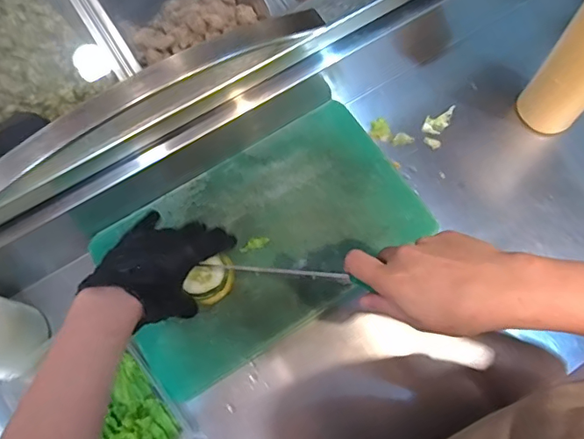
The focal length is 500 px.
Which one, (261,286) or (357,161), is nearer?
(261,286)

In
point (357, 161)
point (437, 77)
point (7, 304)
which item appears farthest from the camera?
point (437, 77)

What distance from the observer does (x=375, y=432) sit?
0.495m

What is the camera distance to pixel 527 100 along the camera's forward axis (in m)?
0.614

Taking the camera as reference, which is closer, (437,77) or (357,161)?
(357,161)

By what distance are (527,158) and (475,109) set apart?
10.6 cm

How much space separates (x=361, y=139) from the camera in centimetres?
56.8

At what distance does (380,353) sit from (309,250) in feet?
0.416

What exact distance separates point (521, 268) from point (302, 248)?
242mm

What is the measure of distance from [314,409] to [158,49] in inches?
16.39

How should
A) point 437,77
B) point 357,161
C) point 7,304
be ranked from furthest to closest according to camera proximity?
point 437,77 > point 357,161 > point 7,304

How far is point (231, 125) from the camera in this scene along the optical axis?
58.8cm

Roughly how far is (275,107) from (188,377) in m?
0.318

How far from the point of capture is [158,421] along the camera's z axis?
465 millimetres

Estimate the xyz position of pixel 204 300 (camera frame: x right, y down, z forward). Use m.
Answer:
(-0.084, 0.078, 0.481)

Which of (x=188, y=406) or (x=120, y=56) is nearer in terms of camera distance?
(x=188, y=406)

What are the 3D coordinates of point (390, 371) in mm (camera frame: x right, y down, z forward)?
(100, 154, 504)

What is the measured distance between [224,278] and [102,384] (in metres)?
0.174

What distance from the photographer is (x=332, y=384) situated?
20.05 inches

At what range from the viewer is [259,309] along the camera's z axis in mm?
501

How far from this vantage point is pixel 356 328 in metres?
0.514

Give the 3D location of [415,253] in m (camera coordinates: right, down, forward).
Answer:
(0.088, 0.024, 0.358)

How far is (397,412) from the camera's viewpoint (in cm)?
49.7
